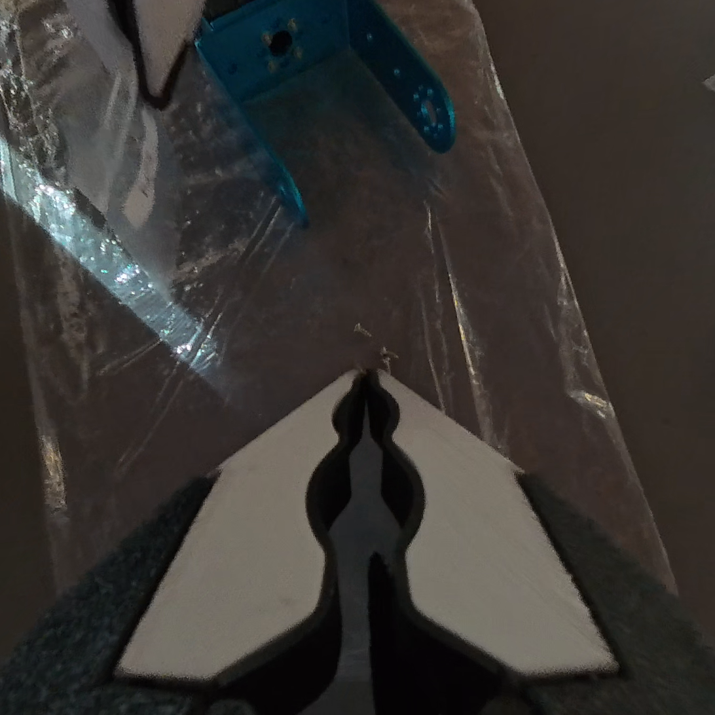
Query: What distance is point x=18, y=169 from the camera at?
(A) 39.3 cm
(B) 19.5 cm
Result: (B)
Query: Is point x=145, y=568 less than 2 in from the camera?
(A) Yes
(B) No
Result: (B)
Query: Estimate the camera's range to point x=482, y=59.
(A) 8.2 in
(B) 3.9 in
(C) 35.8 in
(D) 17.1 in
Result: (A)
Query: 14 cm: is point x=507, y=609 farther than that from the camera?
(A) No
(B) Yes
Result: (A)
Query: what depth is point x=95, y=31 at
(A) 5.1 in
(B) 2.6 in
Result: (A)
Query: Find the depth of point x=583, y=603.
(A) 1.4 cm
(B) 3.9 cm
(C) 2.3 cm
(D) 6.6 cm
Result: (D)
